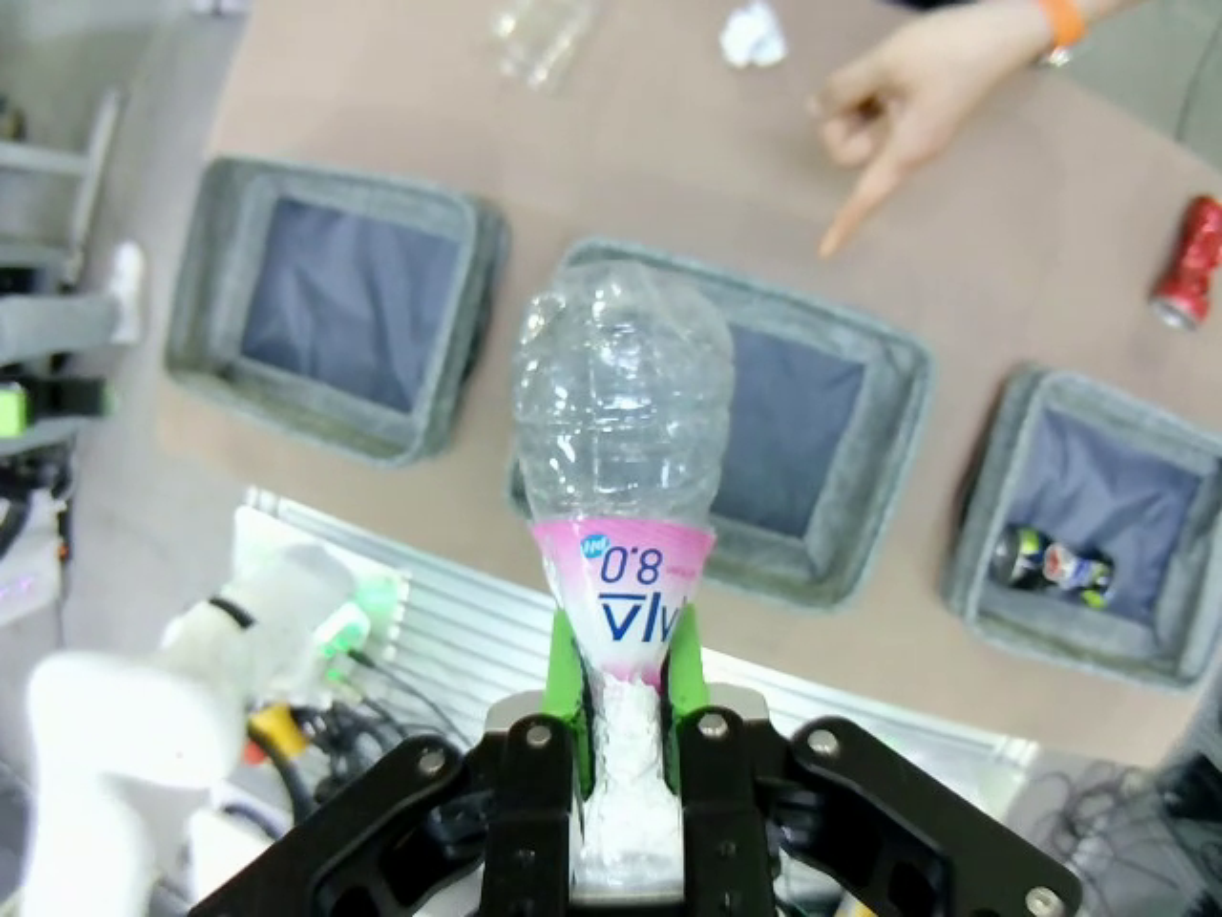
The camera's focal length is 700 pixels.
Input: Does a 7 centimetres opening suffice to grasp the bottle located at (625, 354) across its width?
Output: Yes
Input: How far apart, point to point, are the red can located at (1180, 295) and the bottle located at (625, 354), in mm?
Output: That's roughly 593 millimetres.
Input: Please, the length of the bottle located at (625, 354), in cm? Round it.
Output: My estimate is 8 centimetres.
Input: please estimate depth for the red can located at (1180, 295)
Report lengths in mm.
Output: 437 millimetres, roughly.
